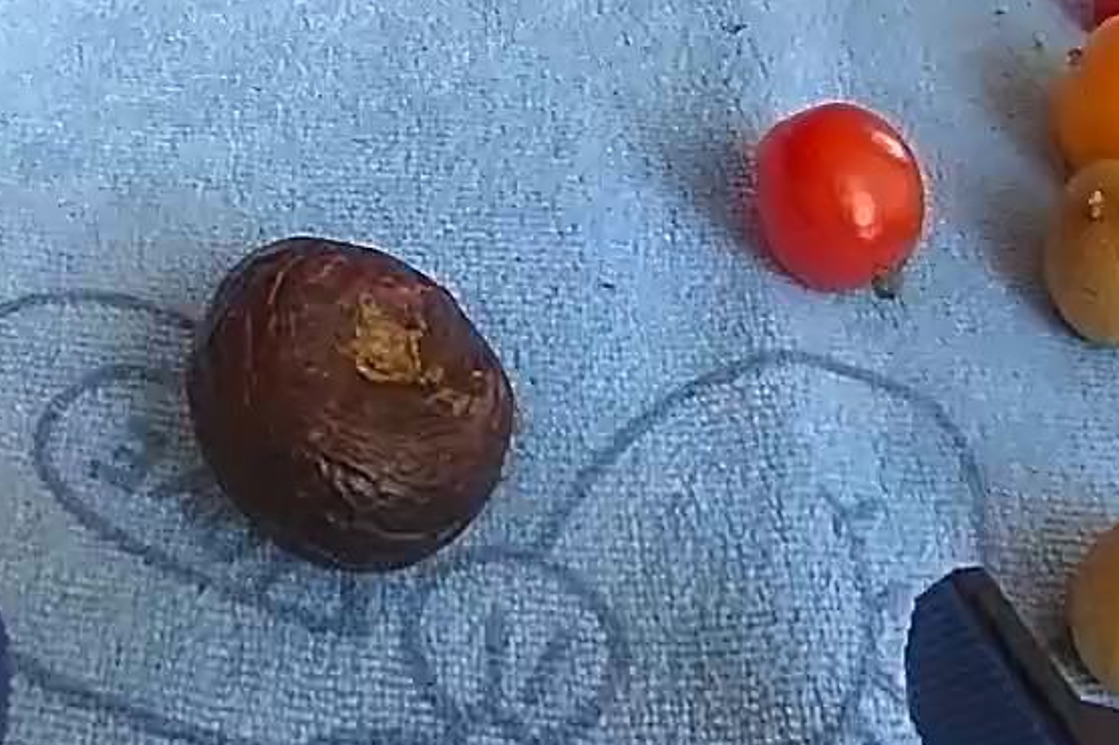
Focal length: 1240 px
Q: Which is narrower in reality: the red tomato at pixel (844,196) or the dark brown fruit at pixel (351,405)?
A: the red tomato
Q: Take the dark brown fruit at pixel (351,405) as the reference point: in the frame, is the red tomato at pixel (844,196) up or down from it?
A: up
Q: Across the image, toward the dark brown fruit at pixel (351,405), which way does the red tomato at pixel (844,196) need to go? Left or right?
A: left
